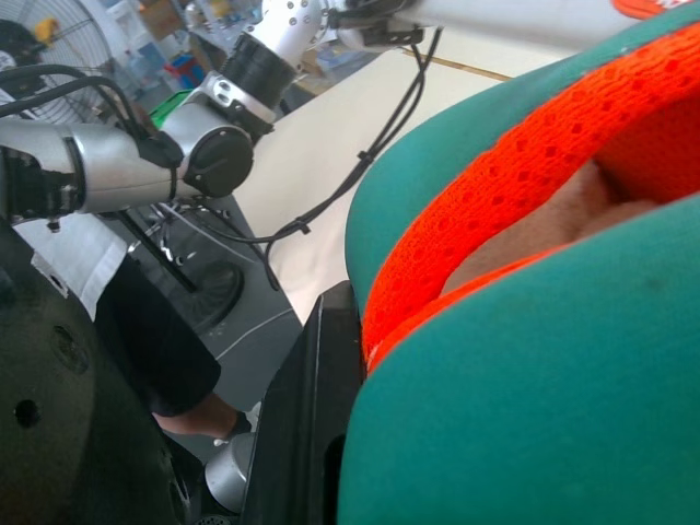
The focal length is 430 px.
The depth of pixel (685,363) is 45 mm.
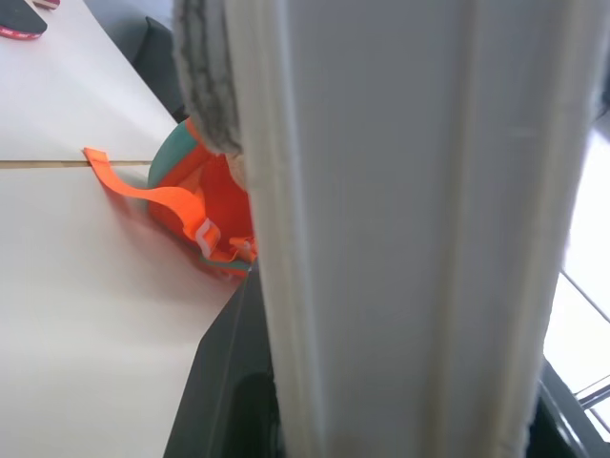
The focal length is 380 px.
The depth of pixel (250,340) is 62 mm.
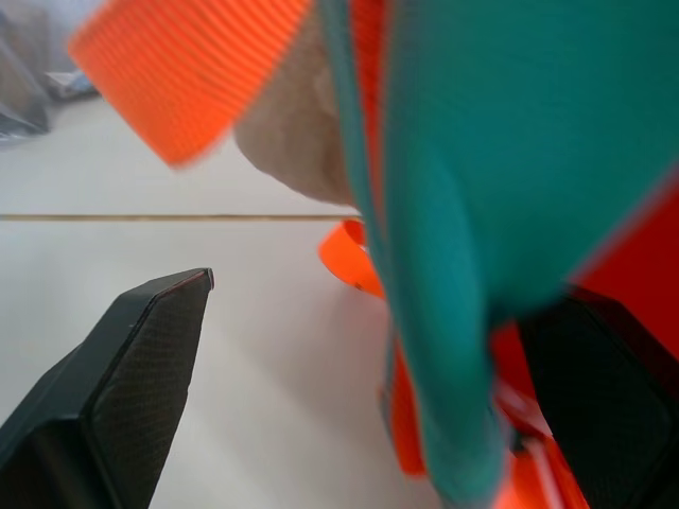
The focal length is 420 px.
The depth of pixel (562,387) is 77 mm.
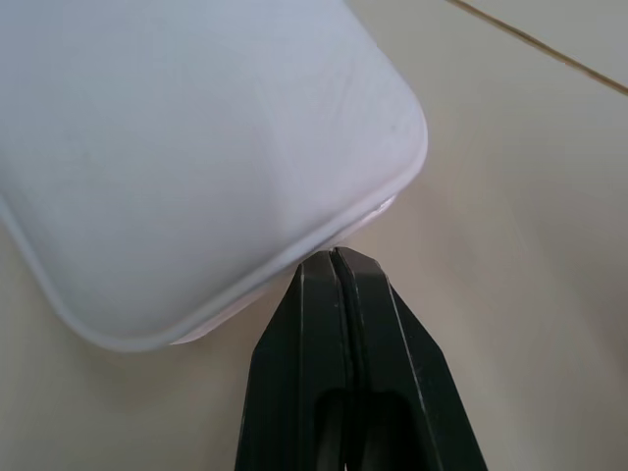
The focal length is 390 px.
The depth of pixel (317,282) is 71 mm.
